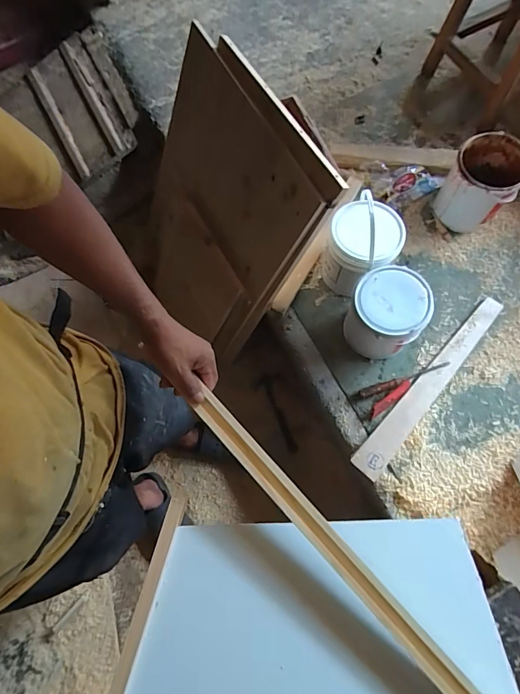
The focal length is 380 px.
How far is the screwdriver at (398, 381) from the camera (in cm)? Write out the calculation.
Opposite edges: (354, 394), (449, 364)
Real size across the view ≈ 26.3 cm
Size in the image = sqrt((449 - 354)^2 + (394 - 364)^2) = 100 px
Distance = focal length * real size / size in the image = 380 * 26.3 / 100 = 99.9 cm
